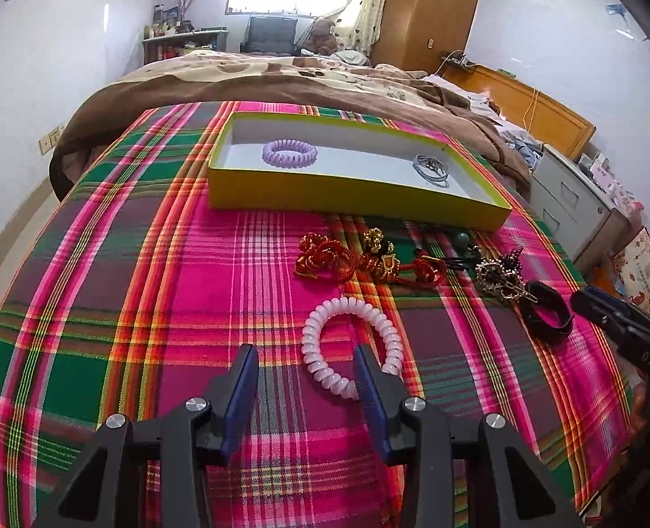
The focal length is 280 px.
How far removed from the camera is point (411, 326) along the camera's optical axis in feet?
0.51

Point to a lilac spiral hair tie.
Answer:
(289, 153)

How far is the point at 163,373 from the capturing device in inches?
4.20

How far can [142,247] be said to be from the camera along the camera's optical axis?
154mm

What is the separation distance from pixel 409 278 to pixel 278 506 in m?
0.15

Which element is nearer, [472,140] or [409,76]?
[472,140]

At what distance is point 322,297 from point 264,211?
0.08 meters

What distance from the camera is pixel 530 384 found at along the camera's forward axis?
5.46 inches

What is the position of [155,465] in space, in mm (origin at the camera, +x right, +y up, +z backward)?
(-69, -82, -76)

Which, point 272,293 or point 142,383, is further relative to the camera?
point 272,293

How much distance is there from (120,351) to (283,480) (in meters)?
0.10

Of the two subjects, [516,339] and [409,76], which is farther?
[409,76]

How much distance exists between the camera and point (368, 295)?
0.542 ft

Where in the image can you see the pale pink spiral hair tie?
[351,342]

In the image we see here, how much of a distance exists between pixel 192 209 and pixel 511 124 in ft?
5.47

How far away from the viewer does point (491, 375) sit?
0.14 metres

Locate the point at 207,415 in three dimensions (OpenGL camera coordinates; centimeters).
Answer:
(-3.4, -4.4, -6.7)

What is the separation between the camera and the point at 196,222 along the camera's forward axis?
0.588 feet

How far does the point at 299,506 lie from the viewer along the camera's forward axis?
3.13 inches

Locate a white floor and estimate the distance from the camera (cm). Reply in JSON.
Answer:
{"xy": [360, 163], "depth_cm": 28.7}
